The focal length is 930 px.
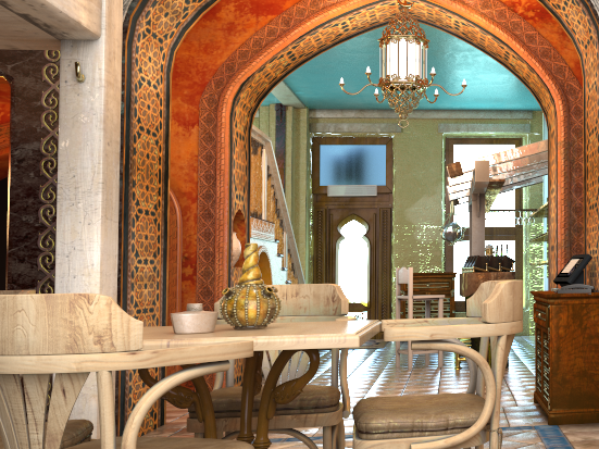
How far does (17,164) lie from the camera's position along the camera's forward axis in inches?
303

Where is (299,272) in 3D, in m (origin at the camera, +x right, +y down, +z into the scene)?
(0.05, 0.77, 15.72)

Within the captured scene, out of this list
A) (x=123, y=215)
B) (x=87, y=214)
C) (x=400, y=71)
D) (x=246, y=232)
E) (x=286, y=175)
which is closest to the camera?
(x=87, y=214)

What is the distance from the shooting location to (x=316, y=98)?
57.1 ft

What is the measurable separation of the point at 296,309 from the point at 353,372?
732cm

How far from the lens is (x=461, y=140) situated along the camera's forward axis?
18221 millimetres

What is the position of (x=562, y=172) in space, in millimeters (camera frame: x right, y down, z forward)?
(2839, -591, 10100)

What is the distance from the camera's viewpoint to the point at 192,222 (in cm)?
1078

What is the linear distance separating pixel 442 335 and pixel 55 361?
133cm

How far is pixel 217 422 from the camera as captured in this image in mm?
4426

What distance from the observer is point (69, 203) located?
5393 millimetres

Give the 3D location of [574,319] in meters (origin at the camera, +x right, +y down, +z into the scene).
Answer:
(2.11, 0.75, 7.07)

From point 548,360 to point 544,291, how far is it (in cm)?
90

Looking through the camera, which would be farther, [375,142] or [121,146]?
[375,142]

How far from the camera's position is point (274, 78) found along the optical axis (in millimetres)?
11628

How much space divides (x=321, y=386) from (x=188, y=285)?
20.0 feet

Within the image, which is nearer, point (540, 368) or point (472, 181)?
point (540, 368)

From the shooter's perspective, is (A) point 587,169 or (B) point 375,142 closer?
(A) point 587,169

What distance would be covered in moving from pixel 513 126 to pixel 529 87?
22.2 feet

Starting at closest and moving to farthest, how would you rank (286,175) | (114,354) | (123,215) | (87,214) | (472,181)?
(114,354), (87,214), (123,215), (472,181), (286,175)

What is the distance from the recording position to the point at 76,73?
538 centimetres

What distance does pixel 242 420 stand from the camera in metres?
3.98

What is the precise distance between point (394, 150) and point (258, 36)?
7911 mm
